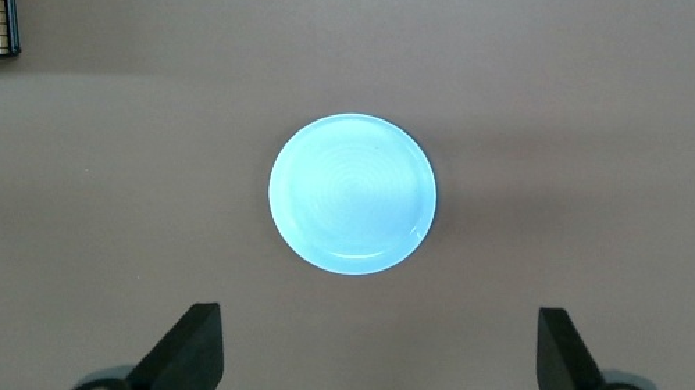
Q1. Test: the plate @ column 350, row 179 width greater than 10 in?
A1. nope

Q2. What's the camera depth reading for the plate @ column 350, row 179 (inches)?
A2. about 24.1 in

